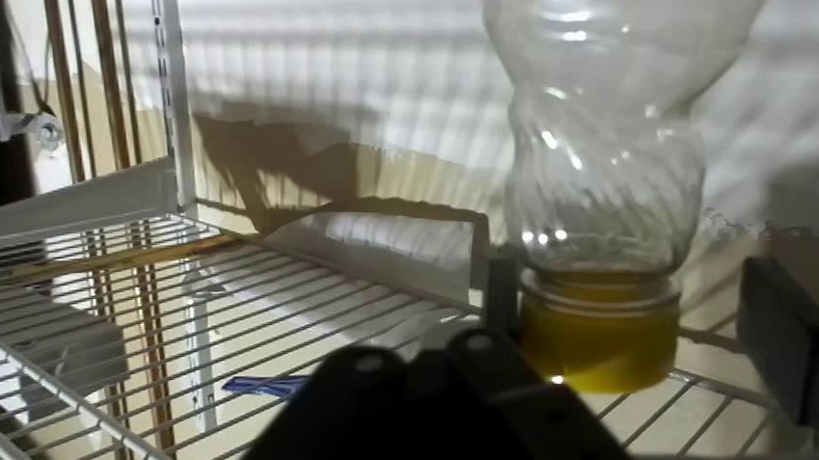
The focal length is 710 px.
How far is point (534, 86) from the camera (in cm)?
14.9
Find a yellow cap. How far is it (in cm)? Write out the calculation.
Pixel: (599, 327)
Edge pixels: (595, 391), (600, 283)
Span in pixels = sqrt((600 - 595)^2 + (391 - 283)^2) = 108 px
True span ≈ 2.3 cm
Depth = focal length * true span / span in pixels = 710 * 2.3 / 108 = 15.1 cm
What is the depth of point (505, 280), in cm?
15.0
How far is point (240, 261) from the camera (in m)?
0.657
